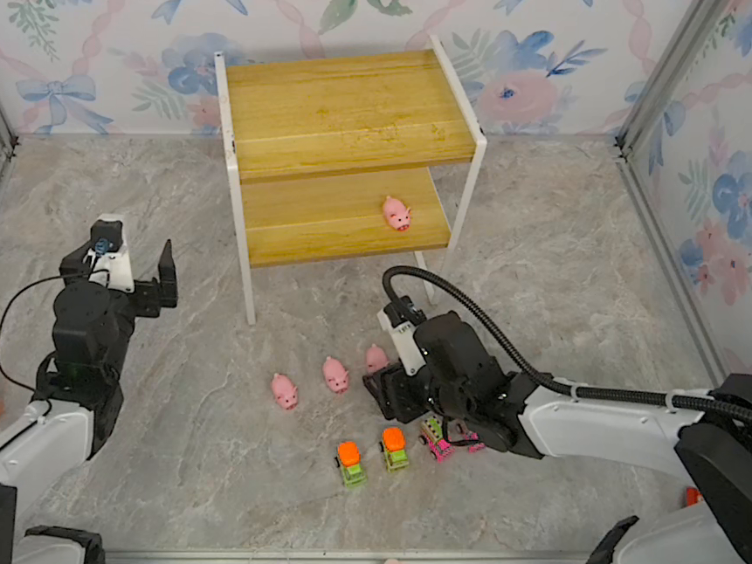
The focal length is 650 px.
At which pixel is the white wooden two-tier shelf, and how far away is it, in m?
(352, 158), 0.749 m
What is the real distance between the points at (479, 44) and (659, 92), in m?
0.334
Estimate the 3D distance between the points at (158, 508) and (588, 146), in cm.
96.3
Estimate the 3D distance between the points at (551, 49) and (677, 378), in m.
0.557
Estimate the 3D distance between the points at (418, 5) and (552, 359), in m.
0.583
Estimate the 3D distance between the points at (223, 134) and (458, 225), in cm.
33.2
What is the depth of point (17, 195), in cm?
115.2
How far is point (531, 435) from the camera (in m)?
0.639
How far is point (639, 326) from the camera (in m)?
0.983
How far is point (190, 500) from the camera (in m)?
0.833
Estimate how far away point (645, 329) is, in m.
0.983
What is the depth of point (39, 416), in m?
0.604
